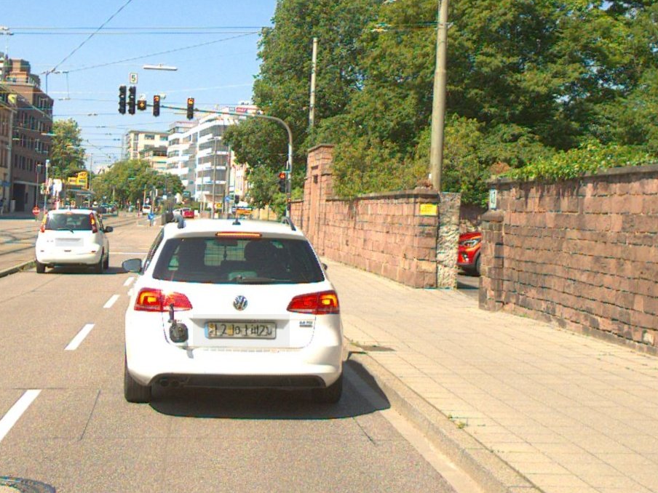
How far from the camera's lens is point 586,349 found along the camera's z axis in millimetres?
13178

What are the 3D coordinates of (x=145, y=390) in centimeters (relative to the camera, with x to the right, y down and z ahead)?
(-134, 100, 852)

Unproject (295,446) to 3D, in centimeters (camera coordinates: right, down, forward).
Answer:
(-23, 128, 795)

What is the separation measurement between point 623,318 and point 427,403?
18.8ft

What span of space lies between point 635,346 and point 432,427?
5698 millimetres

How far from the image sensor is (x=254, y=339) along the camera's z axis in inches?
332

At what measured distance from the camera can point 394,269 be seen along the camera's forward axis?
27.1 meters

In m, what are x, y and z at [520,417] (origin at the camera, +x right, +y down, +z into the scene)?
(1.34, 1.15, 8.46)

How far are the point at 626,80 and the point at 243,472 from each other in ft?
146

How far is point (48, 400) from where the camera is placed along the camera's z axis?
9.43 metres

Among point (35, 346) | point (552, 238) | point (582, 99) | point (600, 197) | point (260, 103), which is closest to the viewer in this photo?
point (35, 346)

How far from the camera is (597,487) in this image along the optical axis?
6.33 m

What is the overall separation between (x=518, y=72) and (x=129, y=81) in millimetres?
15900

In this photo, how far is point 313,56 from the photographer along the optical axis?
2297 inches

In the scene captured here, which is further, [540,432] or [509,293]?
[509,293]

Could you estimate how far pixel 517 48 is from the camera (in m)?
48.9

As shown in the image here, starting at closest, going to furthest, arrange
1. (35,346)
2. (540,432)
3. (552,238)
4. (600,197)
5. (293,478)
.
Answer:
(293,478)
(540,432)
(35,346)
(600,197)
(552,238)

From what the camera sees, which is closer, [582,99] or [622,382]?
[622,382]

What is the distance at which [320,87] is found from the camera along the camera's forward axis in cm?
5786

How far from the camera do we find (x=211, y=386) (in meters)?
8.37

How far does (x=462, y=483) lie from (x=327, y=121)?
1902 inches

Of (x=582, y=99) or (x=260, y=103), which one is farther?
(x=260, y=103)

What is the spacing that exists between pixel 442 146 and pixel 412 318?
44.5 ft
